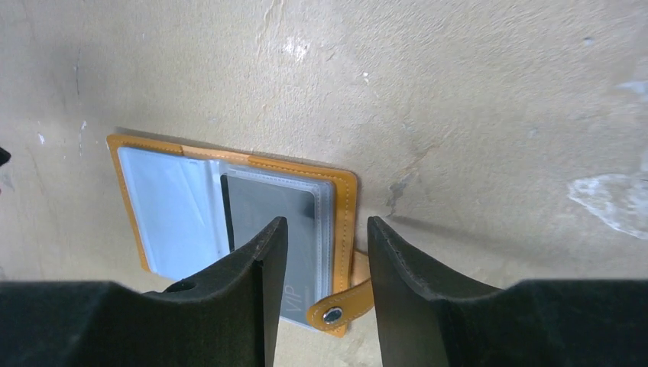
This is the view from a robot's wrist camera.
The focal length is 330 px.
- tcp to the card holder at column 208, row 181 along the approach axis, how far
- 3.5 cm
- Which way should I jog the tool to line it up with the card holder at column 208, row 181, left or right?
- Left
